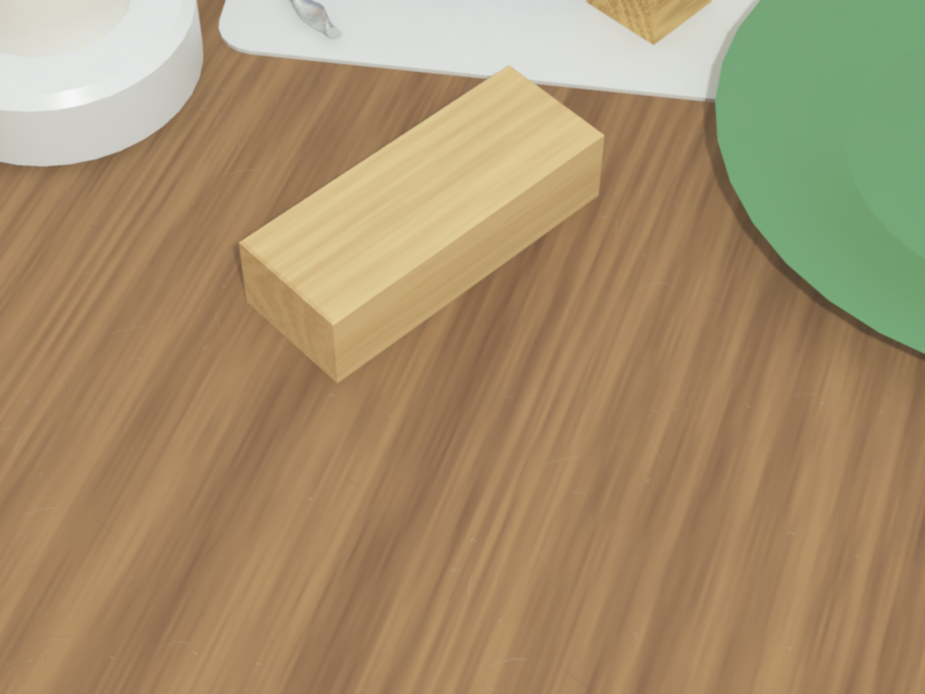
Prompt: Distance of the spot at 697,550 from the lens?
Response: 56 cm

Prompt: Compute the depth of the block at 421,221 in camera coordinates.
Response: 60 cm

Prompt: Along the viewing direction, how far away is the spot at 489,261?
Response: 62 cm

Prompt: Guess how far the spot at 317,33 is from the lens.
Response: 70 cm

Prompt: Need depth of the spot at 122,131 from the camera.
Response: 65 cm

